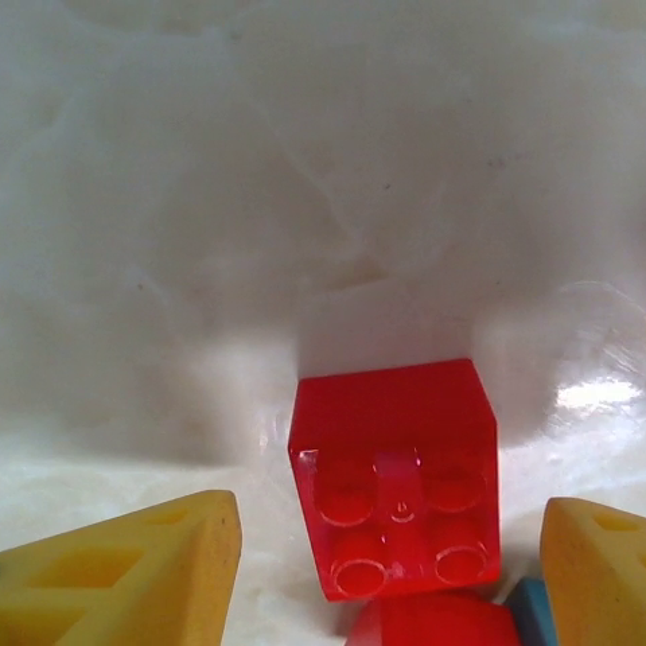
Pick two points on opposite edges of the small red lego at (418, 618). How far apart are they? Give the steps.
Physical span ≈ 3.4 cm
Edges: (358, 618), (512, 618)
Span in pixels = 512 - 358 = 154 px
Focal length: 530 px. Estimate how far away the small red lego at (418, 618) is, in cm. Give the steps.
Depth = focal length · physical span / span in pixels = 530 · 3.4 / 154 = 11.7 cm
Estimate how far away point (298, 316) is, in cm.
9.0
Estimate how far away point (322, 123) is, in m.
0.08
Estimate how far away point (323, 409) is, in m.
0.09
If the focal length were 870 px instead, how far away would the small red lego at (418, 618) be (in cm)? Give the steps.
Depth = focal length · physical span / span in pixels = 870 · 3.4 / 154 = 19.2 cm
